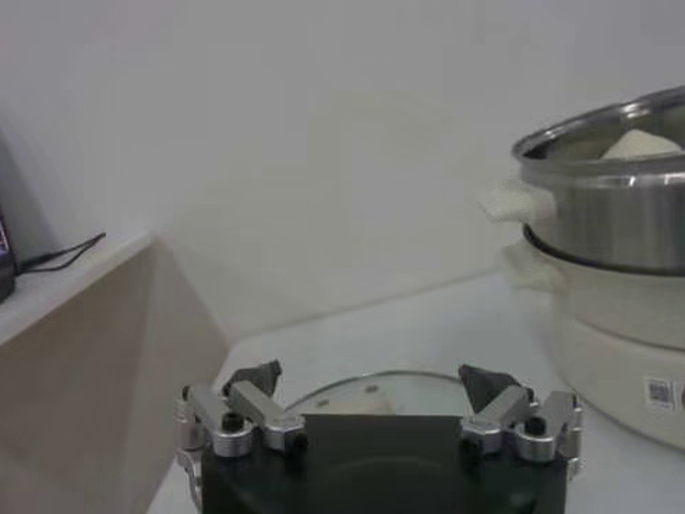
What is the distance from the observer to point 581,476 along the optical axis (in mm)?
328

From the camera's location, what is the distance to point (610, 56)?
56.6 centimetres

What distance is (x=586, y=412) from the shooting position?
381 mm

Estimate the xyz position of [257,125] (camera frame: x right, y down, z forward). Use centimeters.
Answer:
(-11.8, -18.3, 64.2)

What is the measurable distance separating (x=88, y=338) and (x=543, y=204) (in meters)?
0.735

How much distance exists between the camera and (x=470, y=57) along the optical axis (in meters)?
0.591

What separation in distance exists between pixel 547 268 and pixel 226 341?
545 millimetres

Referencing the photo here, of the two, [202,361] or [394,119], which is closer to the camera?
[394,119]

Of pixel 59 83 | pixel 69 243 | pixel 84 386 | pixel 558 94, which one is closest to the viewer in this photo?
pixel 558 94

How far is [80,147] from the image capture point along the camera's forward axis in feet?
2.203

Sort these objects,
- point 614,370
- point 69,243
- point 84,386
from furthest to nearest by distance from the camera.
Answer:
point 84,386
point 69,243
point 614,370

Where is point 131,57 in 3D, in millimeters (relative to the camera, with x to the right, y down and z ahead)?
(-287, -270, 628)

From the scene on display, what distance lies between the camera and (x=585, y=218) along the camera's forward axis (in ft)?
0.978

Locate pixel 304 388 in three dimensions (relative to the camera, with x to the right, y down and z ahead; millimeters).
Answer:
(-44, 156, 543)

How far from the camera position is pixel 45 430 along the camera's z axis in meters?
0.829

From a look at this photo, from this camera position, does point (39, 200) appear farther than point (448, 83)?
Yes

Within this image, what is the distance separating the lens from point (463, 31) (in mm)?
577

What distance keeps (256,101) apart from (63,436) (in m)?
0.687

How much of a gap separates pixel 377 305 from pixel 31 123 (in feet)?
1.863

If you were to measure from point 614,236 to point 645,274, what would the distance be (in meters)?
0.029

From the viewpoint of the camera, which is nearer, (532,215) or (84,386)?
(532,215)

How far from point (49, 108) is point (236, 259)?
0.337 metres

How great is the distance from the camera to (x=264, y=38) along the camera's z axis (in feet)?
1.987
